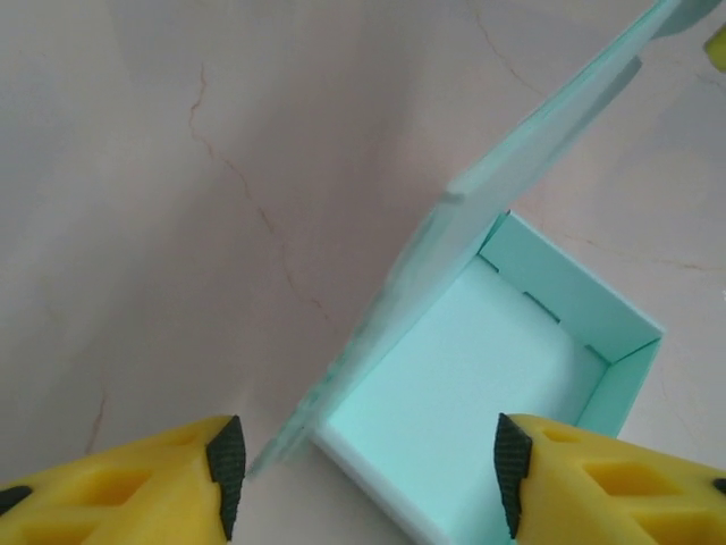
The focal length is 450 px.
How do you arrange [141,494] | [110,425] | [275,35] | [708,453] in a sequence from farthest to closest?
[275,35] > [708,453] > [110,425] > [141,494]

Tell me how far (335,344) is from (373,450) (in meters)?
0.06

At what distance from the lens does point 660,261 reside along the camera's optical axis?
11.84 inches

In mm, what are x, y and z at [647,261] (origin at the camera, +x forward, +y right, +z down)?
(299, 191, -7)

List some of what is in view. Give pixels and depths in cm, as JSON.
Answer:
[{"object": "tray", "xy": [477, 375], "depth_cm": 23.6}]

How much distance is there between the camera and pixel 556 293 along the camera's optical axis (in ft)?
0.83

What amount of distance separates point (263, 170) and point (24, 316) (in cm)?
14.6

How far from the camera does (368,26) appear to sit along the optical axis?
0.37m

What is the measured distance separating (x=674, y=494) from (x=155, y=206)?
0.849ft

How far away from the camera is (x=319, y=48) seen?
0.34 meters

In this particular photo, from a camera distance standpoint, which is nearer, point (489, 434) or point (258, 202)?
point (489, 434)

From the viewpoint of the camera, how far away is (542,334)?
0.26 metres

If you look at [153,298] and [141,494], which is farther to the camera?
[153,298]

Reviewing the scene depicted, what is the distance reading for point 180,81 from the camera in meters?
0.30

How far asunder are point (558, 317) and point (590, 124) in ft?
0.62

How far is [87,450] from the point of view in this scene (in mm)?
189

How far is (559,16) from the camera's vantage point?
43.5 cm

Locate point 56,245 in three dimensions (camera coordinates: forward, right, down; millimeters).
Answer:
(230, -160, -14)
